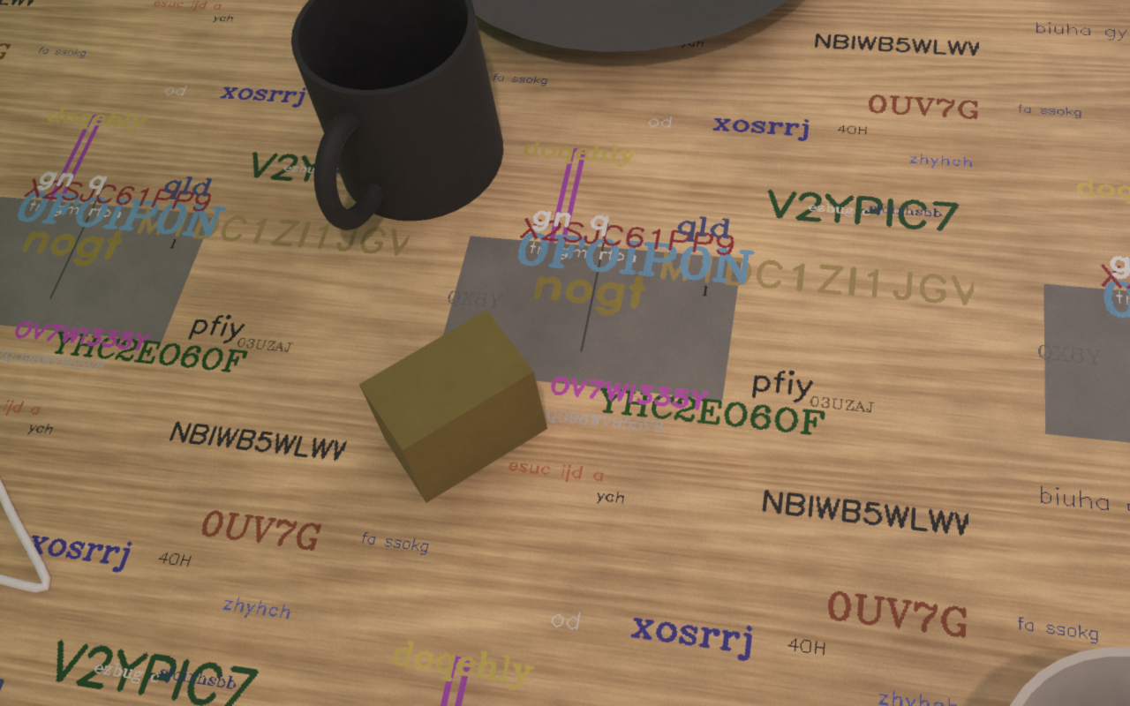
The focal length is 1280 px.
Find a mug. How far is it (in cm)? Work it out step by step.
Pixel: (405, 127)
Edges: (318, 118), (491, 90)
Apparent span = sqrt((491 - 318)**2 + (118 - 90)**2) = 175 px
Physical span ~ 8.2 cm
Distance = focal length * physical span / apparent span = 1280 * 8.2 / 175 = 60.0 cm
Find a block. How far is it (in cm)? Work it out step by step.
Pixel: (456, 405)
Edges: (389, 445), (526, 362)
Apparent span = sqrt((526 - 389)**2 + (445 - 362)**2) = 160 px
Physical span ~ 6.5 cm
Distance = focal length * physical span / apparent span = 1280 * 6.5 / 160 = 52.0 cm
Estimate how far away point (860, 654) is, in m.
0.499
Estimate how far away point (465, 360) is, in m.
0.532
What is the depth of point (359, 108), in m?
0.571
